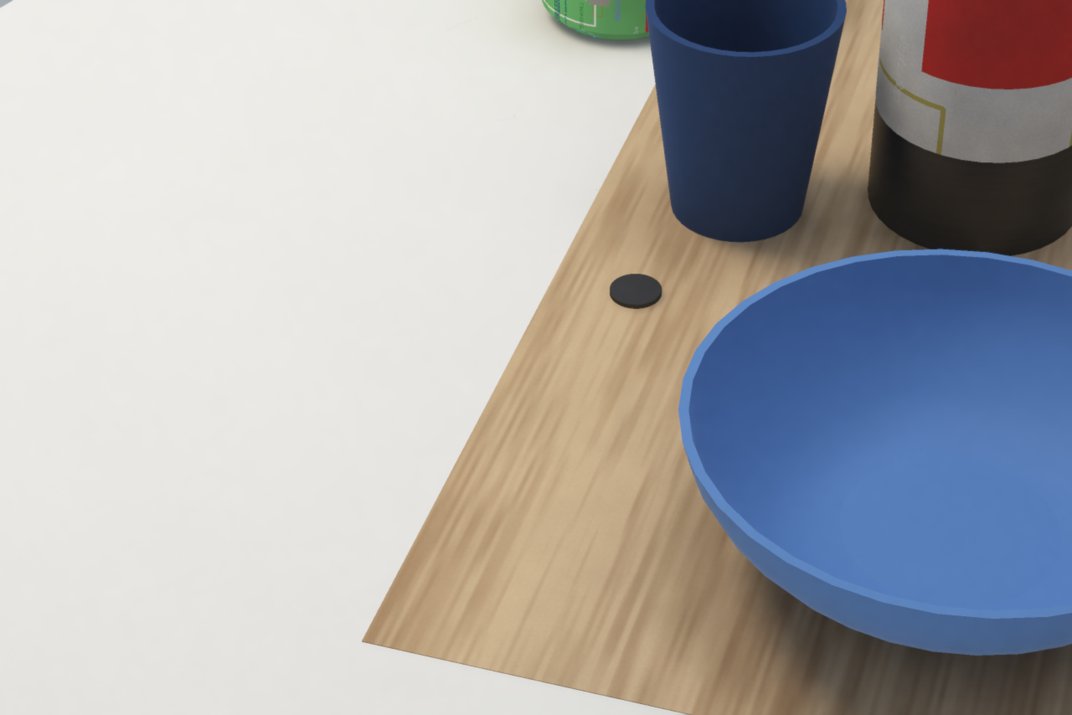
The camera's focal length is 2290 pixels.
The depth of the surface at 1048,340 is 723 millimeters.
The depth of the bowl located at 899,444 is 721 millimeters.
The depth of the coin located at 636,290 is 791 millimeters.
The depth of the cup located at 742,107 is 772 millimeters.
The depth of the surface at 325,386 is 757 millimeters.
